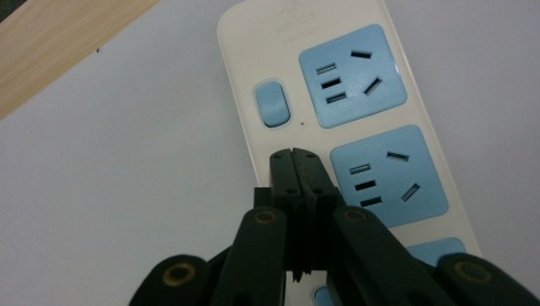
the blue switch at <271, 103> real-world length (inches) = 0.8
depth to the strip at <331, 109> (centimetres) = 10.9
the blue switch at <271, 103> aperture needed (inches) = 0.5
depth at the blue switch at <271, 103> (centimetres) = 11.4
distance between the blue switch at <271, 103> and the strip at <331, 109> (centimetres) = 2.4
